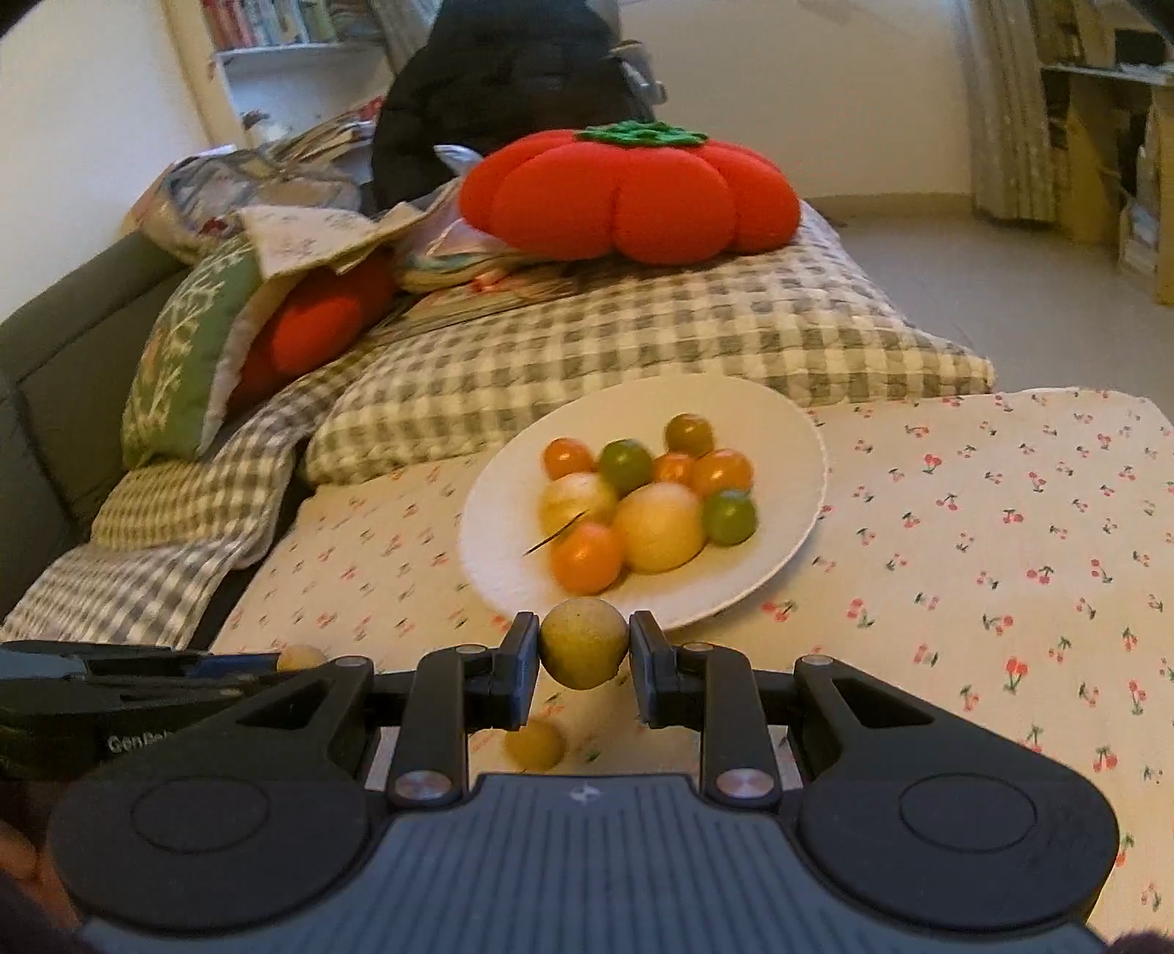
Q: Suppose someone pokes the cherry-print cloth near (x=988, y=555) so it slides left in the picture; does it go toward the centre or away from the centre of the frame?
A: Toward the centre
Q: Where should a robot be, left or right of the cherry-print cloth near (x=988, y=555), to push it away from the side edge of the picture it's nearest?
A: Right
